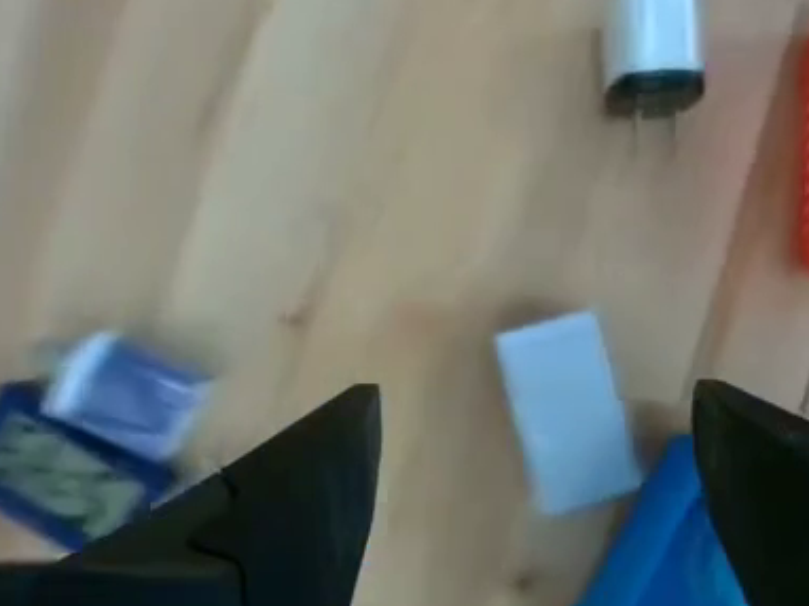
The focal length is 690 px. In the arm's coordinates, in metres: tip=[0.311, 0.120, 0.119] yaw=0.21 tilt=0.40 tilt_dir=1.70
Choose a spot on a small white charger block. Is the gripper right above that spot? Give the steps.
Small white charger block: pixel (566, 405)
Going straight down, the gripper lands at: (505, 371)
Error right in the picture ~ 0.020 m
Error up in the picture ~ -0.011 m
Picture right, in the arm's axes = (cos(yaw), sin(yaw)) = (cos(0.21), sin(0.21)) = (0.978, 0.208)
Picture up, in the arm's axes = (-sin(yaw), cos(yaw)) = (-0.208, 0.978)
Move = error right * picture right + error up * picture up = 0.020 * (0.978, 0.208) + (-0.011) * (-0.208, 0.978) = (0.022, -0.007) m
Target = tip + move = (0.311, 0.120) + (0.022, -0.007) = (0.333, 0.113) m
Length of the move = sqrt(0.022**2 + (-0.007)**2) = 0.023 m
Lined up (within 0.02 m)? 0.023 >= 0.02, so no
